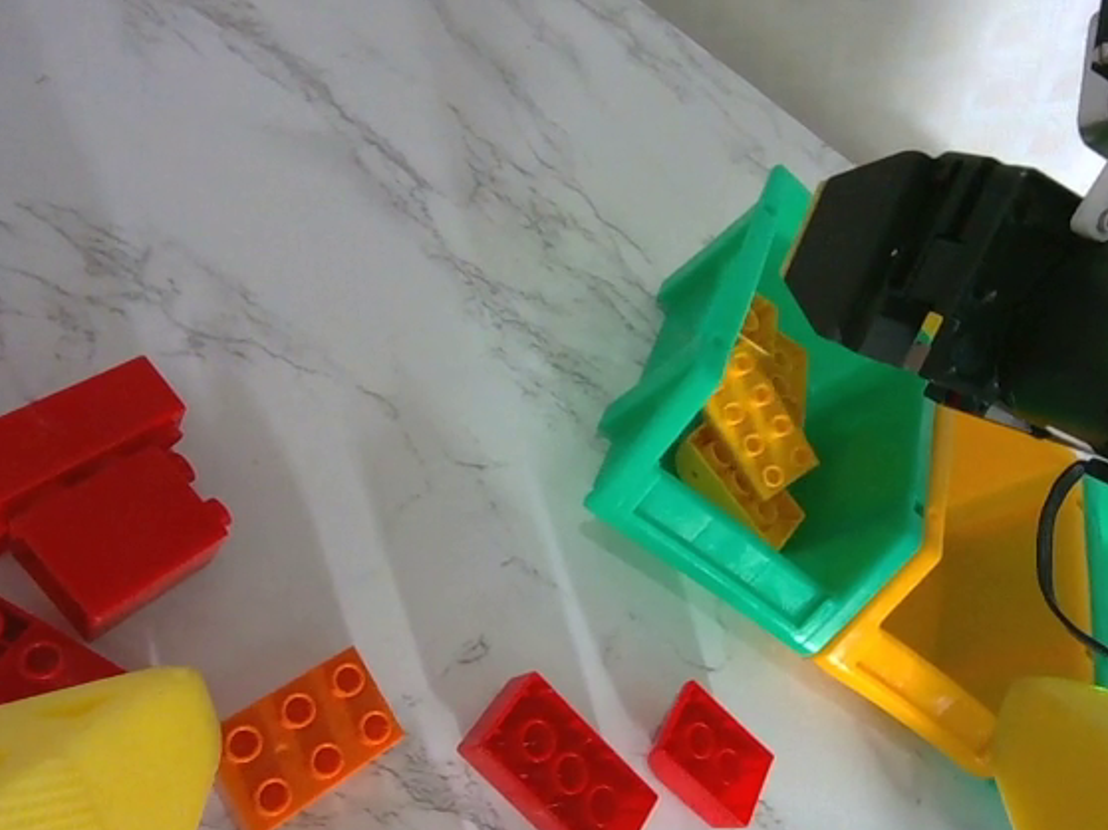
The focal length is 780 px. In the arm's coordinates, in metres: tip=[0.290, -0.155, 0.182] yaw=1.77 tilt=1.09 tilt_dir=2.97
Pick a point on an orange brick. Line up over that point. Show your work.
Orange brick: at (318, 727)
Where the gripper would land: (282, 780)
Offset right in the picture ~ 0.007 m
Offset up in the picture ~ 0.015 m
Picture right, in the arm's axes = (cos(yaw), sin(yaw)) = (cos(1.77), sin(1.77)) = (-0.198, 0.980)
Picture up, in the arm's axes = (-sin(yaw), cos(yaw)) = (-0.980, -0.198)
Move = offset right * picture right + offset up * picture up = 0.007 * (-0.198, 0.980) + 0.015 * (-0.980, -0.198) = (-0.016, 0.004) m
New position = tip + move = (0.290, -0.155) + (-0.016, 0.004) = (0.274, -0.151) m
Distance to move = sqrt((-0.016)**2 + 0.004**2) = 0.016 m
Lined up already (within 0.02 m)? 0.016 < 0.02, so yes
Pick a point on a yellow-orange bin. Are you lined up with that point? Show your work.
Yellow-orange bin: at (968, 588)
Where the gripper would land: (282, 780)
Offset right in the picture ~ 0.342 m
Offset up in the picture ~ 0.118 m
Picture right, in the arm's axes = (cos(yaw), sin(yaw)) = (cos(1.77), sin(1.77)) = (-0.198, 0.980)
Picture up, in the arm's axes = (-sin(yaw), cos(yaw)) = (-0.980, -0.198)
Move = offset right * picture right + offset up * picture up = 0.342 * (-0.198, 0.980) + 0.118 * (-0.980, -0.198) = (-0.183, 0.312) m
New position = tip + move = (0.290, -0.155) + (-0.183, 0.312) = (0.107, 0.157) m
Distance to move = sqrt((-0.183)**2 + 0.312**2) = 0.362 m
Lined up (within 0.02 m)? 0.362 >= 0.02, so no
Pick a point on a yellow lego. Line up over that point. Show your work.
Yellow lego: at (747, 414)
Where the gripper would land: (282, 780)
Offset right in the picture ~ 0.161 m
Offset up in the picture ~ 0.158 m
Picture right, in the arm's axes = (cos(yaw), sin(yaw)) = (cos(1.77), sin(1.77)) = (-0.198, 0.980)
Picture up, in the arm's axes = (-sin(yaw), cos(yaw)) = (-0.980, -0.198)
Move = offset right * picture right + offset up * picture up = 0.161 * (-0.198, 0.980) + 0.158 * (-0.980, -0.198) = (-0.187, 0.126) m
New position = tip + move = (0.290, -0.155) + (-0.187, 0.126) = (0.103, -0.029) m
Distance to move = sqrt((-0.187)**2 + 0.126**2) = 0.225 m
Lined up already (within 0.02 m)? 0.225 >= 0.02, so no
